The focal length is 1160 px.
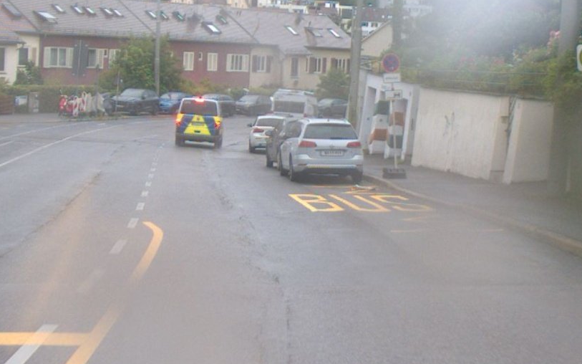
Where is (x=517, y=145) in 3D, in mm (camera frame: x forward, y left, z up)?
(25001, -4947, 753)

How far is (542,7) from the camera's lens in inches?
1422

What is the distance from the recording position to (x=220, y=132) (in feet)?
155

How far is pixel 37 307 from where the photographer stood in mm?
9862

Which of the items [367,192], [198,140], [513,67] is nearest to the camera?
[367,192]

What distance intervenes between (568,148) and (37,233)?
9780 millimetres

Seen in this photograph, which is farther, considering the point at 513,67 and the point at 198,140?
the point at 198,140

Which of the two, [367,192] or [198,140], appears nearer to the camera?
[367,192]

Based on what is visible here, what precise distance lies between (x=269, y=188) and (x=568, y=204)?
7766 millimetres

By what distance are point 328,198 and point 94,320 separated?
13539 mm

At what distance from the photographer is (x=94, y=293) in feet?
34.9

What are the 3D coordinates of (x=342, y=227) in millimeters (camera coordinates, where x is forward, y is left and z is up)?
(16791, -750, -630)

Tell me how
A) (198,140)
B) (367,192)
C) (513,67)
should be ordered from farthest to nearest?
(198,140), (513,67), (367,192)

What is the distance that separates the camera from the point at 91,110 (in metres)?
67.9

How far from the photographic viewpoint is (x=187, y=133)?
1853 inches

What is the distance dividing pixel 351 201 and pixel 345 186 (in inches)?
183

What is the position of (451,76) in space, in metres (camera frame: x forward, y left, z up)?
(34.26, -4.80, 3.00)

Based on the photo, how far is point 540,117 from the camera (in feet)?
81.3

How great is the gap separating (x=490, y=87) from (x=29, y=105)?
42.4m

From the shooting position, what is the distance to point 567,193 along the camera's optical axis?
819 inches

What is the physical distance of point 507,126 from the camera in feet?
86.7

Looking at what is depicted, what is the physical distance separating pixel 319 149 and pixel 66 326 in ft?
60.1
